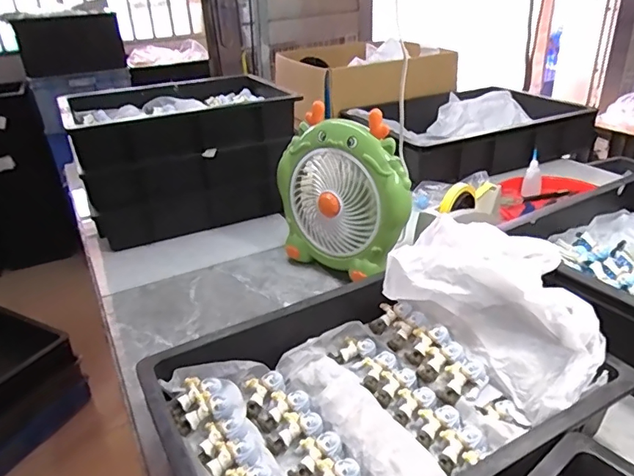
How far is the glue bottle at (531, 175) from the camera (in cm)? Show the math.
Edges: (536, 148), (530, 196)
True size ≈ 11.2 cm
Apparent size = √((536 − 530)² + (196 − 148)²) = 48 px
Focal length ≈ 490 px
Distance = focal length × true size ÷ apparent size = 490 × 11.2 ÷ 48 = 114.3 cm
